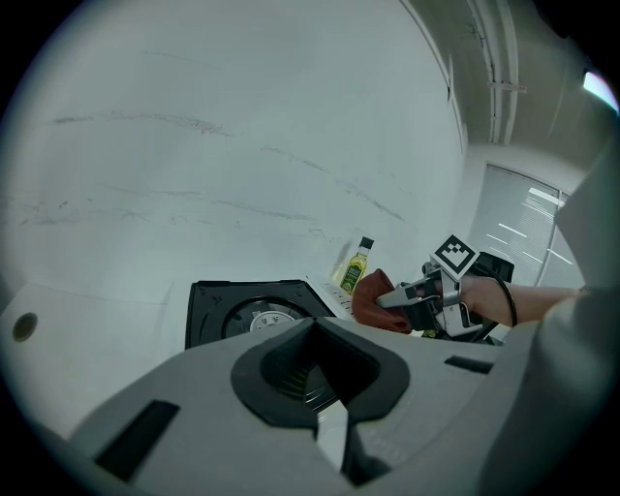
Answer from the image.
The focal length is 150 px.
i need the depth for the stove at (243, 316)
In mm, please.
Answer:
179 mm.
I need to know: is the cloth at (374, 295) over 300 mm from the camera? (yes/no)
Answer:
No.
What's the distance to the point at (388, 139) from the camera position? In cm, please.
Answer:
34.5 cm.
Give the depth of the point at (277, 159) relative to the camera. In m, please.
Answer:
0.226 m.
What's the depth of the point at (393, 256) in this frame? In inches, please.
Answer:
25.9 in.
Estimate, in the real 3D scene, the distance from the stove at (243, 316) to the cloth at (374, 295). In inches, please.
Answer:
8.8 in.
